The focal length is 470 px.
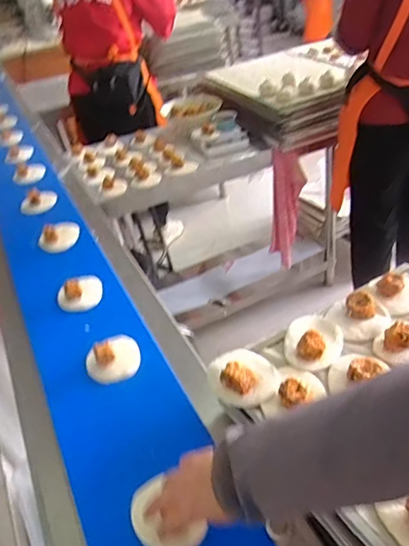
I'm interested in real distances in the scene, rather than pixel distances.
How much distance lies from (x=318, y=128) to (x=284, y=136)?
0.391 feet

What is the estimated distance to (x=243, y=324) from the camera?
201.1 cm

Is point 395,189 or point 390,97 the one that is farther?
point 395,189

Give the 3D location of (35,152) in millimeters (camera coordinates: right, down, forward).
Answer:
(-577, -402, 1763)

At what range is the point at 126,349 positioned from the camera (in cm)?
81.8

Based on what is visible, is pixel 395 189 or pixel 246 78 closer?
pixel 395 189

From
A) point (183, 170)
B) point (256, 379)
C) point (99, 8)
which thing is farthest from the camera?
point (99, 8)

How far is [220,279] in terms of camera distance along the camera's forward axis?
2.148 meters

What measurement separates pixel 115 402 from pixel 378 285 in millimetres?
463

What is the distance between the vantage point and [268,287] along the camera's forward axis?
213.9 centimetres

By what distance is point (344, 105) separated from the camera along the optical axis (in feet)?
5.182

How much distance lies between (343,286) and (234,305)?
52.9 centimetres

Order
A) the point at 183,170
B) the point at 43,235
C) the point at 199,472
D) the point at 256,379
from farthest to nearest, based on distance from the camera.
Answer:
the point at 183,170
the point at 43,235
the point at 256,379
the point at 199,472

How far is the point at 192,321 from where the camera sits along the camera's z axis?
1979mm

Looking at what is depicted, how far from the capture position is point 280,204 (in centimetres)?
174.2

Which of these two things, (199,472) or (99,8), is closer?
(199,472)

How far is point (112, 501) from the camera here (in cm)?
62.6

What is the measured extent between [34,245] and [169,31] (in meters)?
1.610

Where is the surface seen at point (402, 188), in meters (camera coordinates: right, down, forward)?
(0.716, -0.293, 1.673)

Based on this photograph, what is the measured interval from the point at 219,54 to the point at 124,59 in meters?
0.737

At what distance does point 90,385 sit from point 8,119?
1728 millimetres

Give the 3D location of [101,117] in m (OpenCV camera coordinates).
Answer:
(-0.451, -0.680, 2.275)

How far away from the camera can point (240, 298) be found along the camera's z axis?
2090mm
